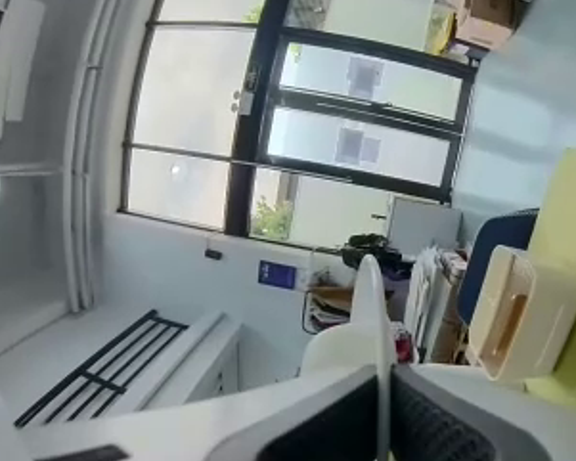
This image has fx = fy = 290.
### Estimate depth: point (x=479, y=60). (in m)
2.60

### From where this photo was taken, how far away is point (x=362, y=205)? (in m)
3.44

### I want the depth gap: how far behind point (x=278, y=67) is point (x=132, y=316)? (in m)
0.71

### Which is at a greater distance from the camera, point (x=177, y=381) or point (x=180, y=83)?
point (x=180, y=83)

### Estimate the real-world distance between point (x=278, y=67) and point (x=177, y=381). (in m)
3.60

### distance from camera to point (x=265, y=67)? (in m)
3.41

